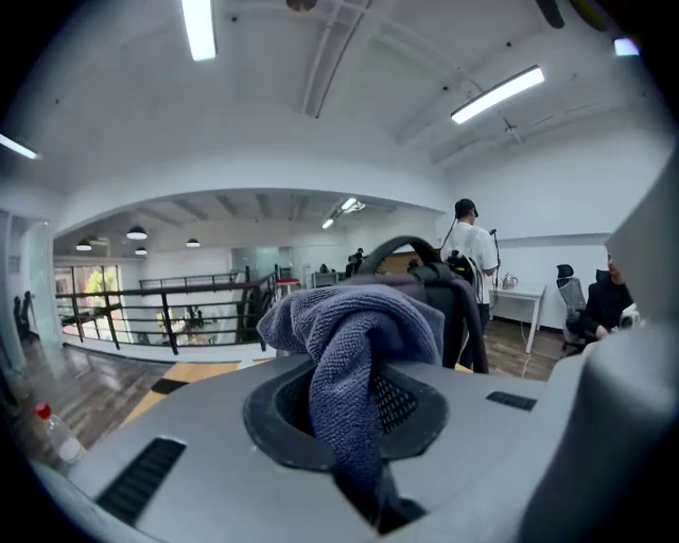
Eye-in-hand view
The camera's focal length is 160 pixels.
(1) Compare the depth of pixel x=362, y=174 and pixel x=248, y=144. Which is farther? Reply in plain English.
Solution: When pixel x=362, y=174 and pixel x=248, y=144 are compared by camera distance, the farther is pixel x=362, y=174.
(2) Compare the depth of pixel x=261, y=141 and pixel x=350, y=128. Which is farther? Reply in plain English.
Solution: When pixel x=261, y=141 and pixel x=350, y=128 are compared by camera distance, the farther is pixel x=350, y=128.
(3) Compare the depth of pixel x=222, y=184 and pixel x=359, y=129. Which is farther? Reply in plain English.
Solution: When pixel x=222, y=184 and pixel x=359, y=129 are compared by camera distance, the farther is pixel x=359, y=129.
(4) Find the depth of pixel x=479, y=193. Answer in m. Reply in plain English.
Solution: The camera's distance to pixel x=479, y=193 comes out to 2.26 m.
(5) Distance, pixel x=479, y=193 to pixel x=362, y=174, in m? Reply in plain English.
Solution: Pixel x=479, y=193 and pixel x=362, y=174 sit about 2.25 m from each other.
(6) How much distance lies between pixel x=350, y=128 and pixel x=261, y=141, point to point, in m? Reply in plain English.
Solution: Measured point to point, pixel x=350, y=128 and pixel x=261, y=141 are 1.38 m apart.
